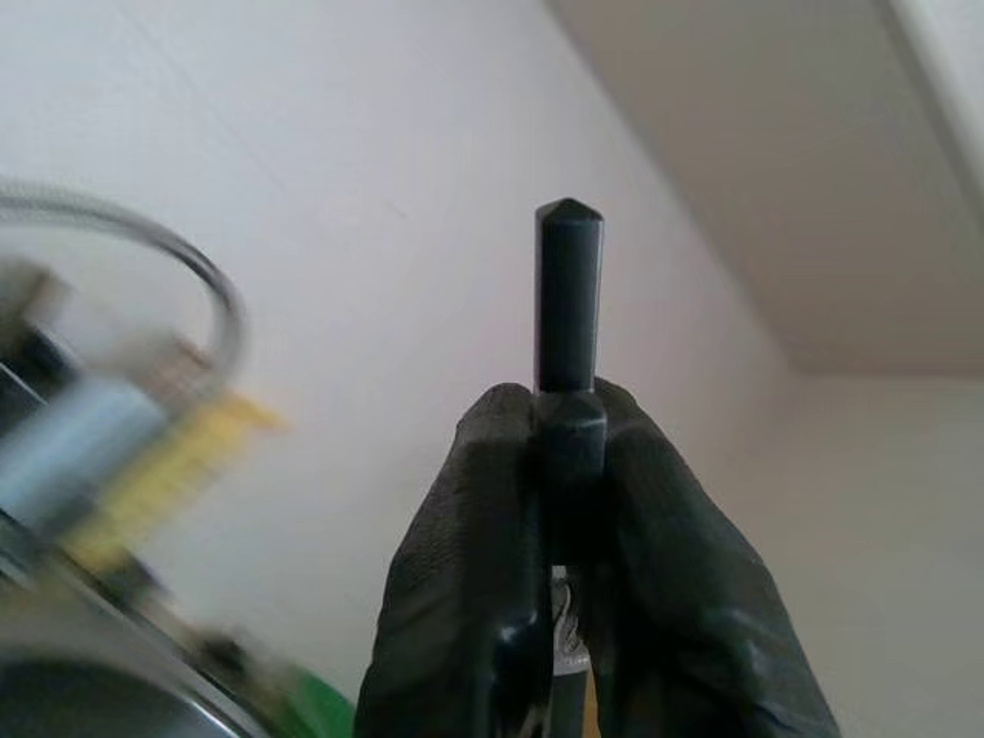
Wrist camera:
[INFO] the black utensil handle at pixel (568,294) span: 2.4 cm
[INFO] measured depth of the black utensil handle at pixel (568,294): 7.6 cm
